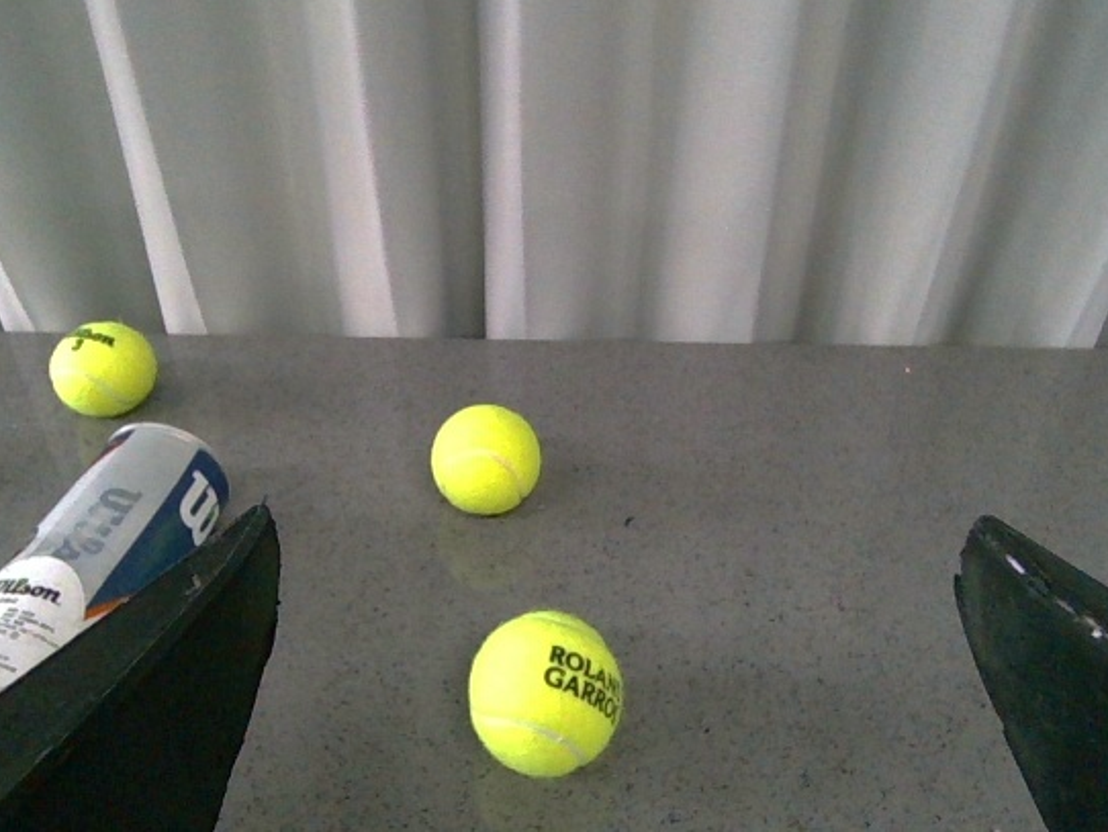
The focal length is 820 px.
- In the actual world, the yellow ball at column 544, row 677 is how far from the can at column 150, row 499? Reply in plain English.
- Looks like 23.1 centimetres.
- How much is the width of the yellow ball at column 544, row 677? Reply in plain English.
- Roughly 6.6 centimetres.
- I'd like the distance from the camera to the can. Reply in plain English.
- The camera is 42.2 centimetres from the can.
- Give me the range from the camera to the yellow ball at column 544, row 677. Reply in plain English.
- Estimated at 33.3 centimetres.
